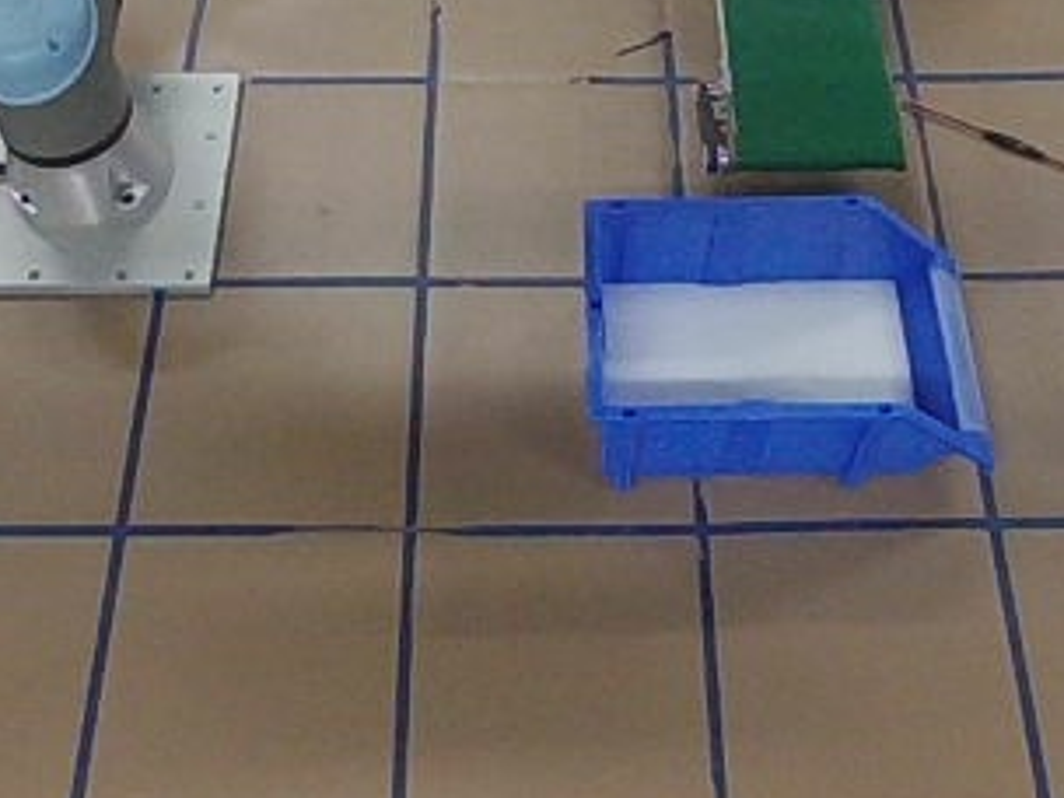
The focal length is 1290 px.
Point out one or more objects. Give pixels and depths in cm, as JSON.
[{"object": "white foam pad", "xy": [775, 337], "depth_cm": 111.3}, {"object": "red black conveyor wire", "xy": [1013, 145], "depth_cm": 125.4}]
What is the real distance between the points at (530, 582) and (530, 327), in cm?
23.8
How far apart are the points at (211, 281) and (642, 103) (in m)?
0.452
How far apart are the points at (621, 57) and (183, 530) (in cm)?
62.9
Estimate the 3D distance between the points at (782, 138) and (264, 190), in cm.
48.9
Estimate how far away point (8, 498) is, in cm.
108.1
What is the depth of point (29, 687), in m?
1.002
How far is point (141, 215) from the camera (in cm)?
119.8
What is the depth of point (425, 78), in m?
1.299
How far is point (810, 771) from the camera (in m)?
0.964
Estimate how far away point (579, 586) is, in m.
1.037
